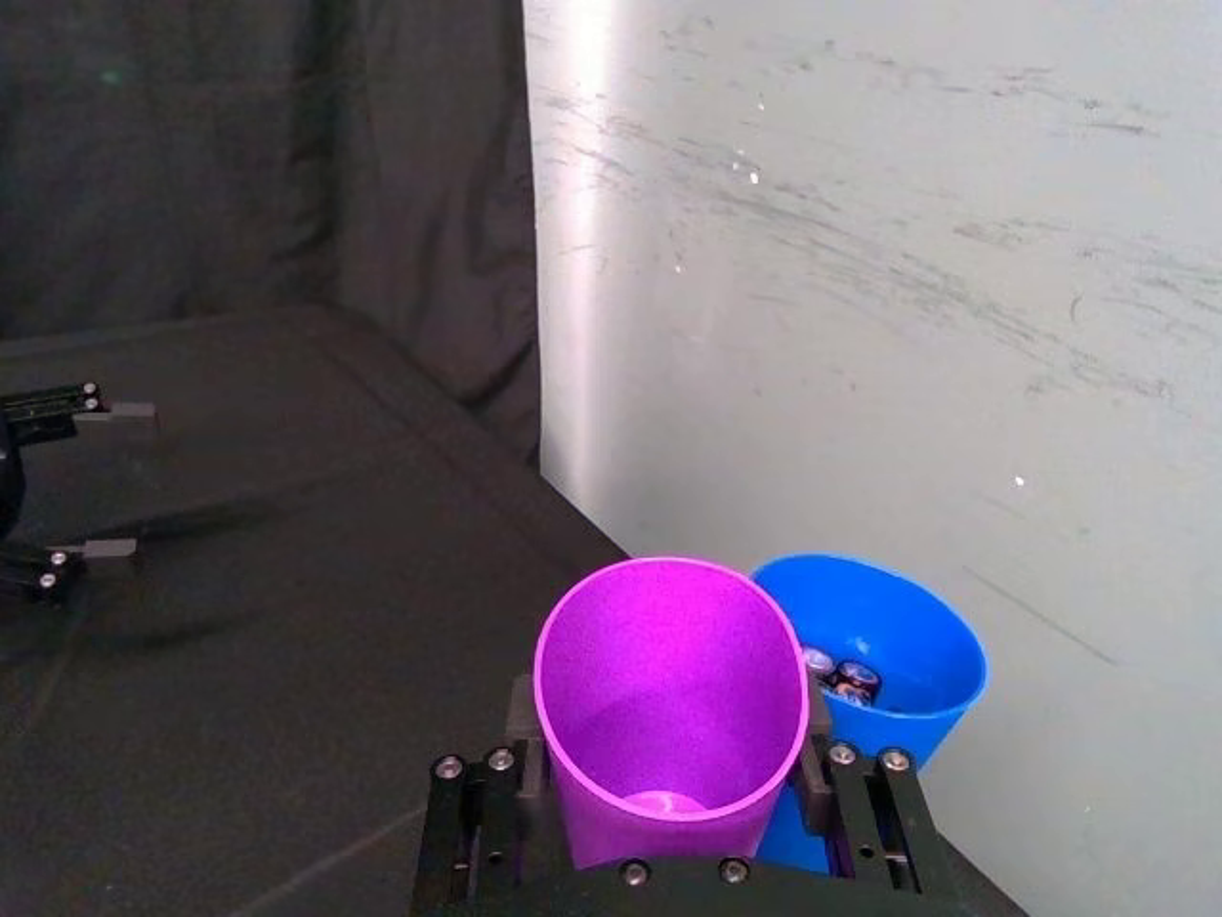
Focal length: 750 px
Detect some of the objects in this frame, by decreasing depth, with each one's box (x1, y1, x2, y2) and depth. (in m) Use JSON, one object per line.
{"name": "small battery", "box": [832, 661, 880, 703], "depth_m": 0.223}
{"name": "blue plastic cup", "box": [754, 554, 987, 871], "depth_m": 0.211}

